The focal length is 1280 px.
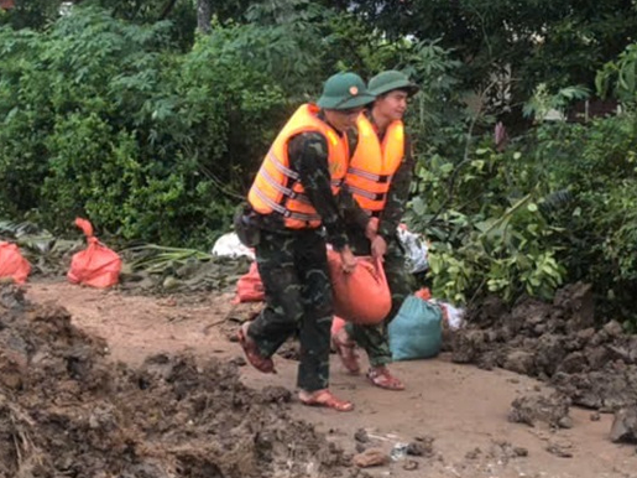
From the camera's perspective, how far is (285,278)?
6860 millimetres

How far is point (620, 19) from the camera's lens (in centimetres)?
1255

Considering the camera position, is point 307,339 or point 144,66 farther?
point 144,66

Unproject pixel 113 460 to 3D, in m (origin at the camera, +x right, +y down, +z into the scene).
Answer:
(-0.87, 0.93, 5.40)

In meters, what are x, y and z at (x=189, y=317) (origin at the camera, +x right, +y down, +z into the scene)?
(-0.93, 0.56, 9.21)

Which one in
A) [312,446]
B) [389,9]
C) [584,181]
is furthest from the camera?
[389,9]

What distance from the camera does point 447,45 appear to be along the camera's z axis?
13.7 m

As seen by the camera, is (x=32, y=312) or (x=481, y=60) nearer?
(x=32, y=312)

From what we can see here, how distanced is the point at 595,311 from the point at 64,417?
4193 mm

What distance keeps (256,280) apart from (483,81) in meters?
5.58

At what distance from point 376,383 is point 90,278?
3714 millimetres

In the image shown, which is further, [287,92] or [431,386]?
[287,92]

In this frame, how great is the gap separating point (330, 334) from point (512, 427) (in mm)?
1099

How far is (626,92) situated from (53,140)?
5618 mm

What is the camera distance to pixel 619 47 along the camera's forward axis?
42.3ft

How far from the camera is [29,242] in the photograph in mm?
11472

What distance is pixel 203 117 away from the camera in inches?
443

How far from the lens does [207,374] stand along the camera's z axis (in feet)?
23.2

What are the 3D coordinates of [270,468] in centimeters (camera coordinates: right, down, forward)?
(-22, 106, 593)

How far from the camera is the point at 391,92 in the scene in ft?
21.9

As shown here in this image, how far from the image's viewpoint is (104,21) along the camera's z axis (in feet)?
42.0

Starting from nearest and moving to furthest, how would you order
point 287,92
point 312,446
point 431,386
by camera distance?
point 312,446 → point 431,386 → point 287,92

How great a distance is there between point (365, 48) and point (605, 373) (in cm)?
536
